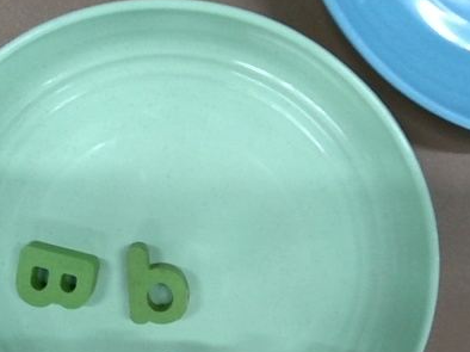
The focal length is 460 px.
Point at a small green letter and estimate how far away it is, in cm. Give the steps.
Location: (158, 288)
Opposite edges: (128, 282), (186, 282)
Size in the image = 186 − 128 = 58 px
Physical size ≈ 2.3 cm
Distance = focal length × physical size ÷ size in the image = 460 × 2.3 ÷ 58 = 18.2 cm
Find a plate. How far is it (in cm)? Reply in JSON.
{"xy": [186, 128], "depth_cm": 17.7}
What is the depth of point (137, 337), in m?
0.197
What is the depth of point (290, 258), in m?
0.188
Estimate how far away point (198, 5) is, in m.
0.146
